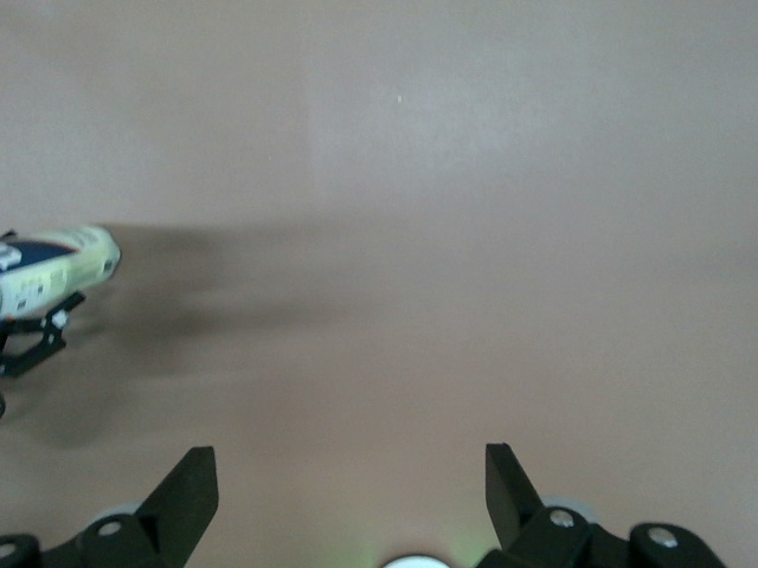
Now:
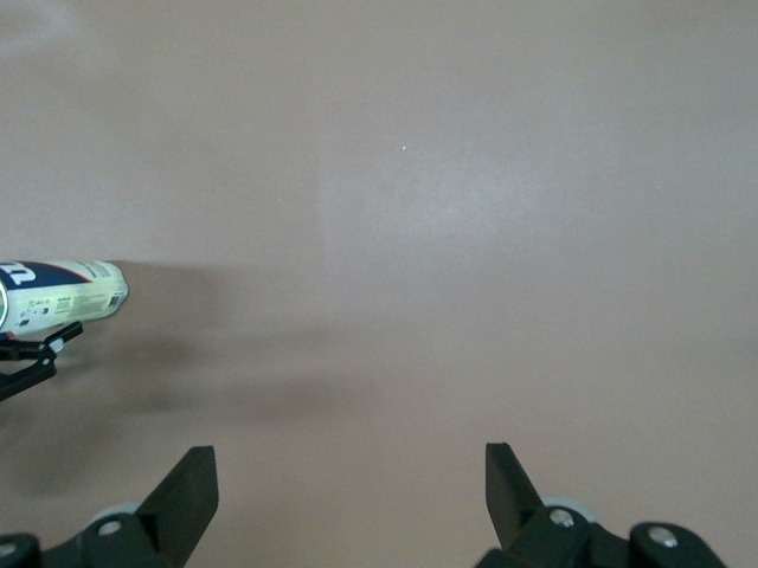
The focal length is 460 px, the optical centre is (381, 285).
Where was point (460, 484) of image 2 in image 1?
[457, 426]
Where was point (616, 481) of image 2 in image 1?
[604, 419]
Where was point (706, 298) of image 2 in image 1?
[706, 246]
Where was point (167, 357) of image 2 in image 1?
[168, 318]
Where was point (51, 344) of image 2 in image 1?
[53, 319]
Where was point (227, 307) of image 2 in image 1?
[224, 267]
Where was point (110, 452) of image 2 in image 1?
[123, 407]
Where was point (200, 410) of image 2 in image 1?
[206, 366]
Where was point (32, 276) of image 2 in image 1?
[18, 257]
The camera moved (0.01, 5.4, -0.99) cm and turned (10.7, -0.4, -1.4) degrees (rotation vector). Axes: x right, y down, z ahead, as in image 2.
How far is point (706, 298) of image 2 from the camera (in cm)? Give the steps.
Match in image 1: (706, 246)
Lens distortion: small
With the camera's turn undone = (706, 246) rotated by (-10.7, 0.4, 1.4) degrees = (712, 340)
Shift in y = 340 − 298 = 42 px
Pixels from centre = 340 − 285 = 55 px
Depth = (focal length × move down − pixels from centre × move ahead) ÷ shift = (460 × 5.4 − 55 × (-0.99)) ÷ 42 = (2484 − (-54.45)) ÷ 42 = 2538.45 ÷ 42 = 60.4 cm
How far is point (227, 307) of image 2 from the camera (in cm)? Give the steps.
Match in image 1: (224, 267)
Lens distortion: small
With the camera's turn undone = (224, 267) rotated by (-10.7, 0.4, 1.4) degrees = (226, 349)
Shift in y = 349 − 307 = 42 px
Pixels from centre = 349 − 285 = 64 px
Depth = (focal length × move down − pixels from centre × move ahead) ÷ shift = (460 × 5.4 − 64 × (-0.99)) ÷ 42 = (2484 − (-63.36)) ÷ 42 = 2547.36 ÷ 42 = 60.7 cm
